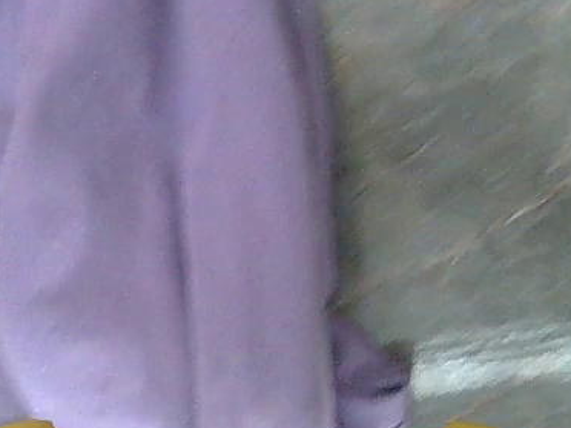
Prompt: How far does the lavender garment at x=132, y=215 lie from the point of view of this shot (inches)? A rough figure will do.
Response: 7in.

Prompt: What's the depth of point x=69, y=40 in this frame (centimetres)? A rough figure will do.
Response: 18cm.

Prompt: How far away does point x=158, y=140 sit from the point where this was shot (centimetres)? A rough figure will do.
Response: 18cm.

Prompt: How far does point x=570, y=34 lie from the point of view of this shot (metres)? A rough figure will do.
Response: 0.16m.

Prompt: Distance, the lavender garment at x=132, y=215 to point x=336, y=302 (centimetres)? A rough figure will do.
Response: 7cm.

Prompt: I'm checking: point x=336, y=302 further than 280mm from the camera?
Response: Nope.

